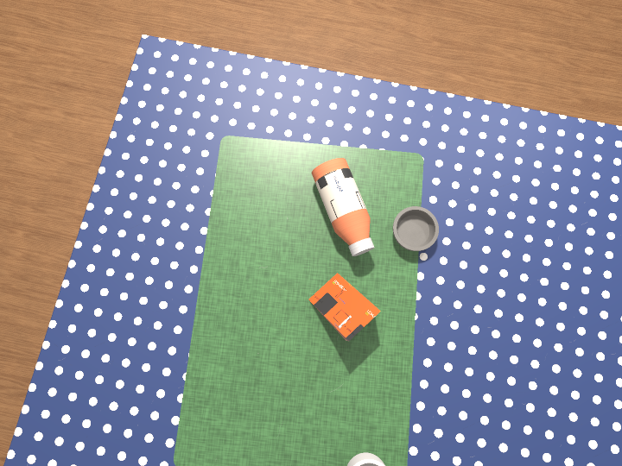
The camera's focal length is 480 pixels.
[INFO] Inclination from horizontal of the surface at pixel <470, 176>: 0°
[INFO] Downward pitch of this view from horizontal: 78°
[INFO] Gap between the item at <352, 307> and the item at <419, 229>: 0.08 m
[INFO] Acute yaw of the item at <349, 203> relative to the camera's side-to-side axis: 69°
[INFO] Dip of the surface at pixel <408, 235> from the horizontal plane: 0°
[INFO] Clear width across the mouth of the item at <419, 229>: 0.05 m
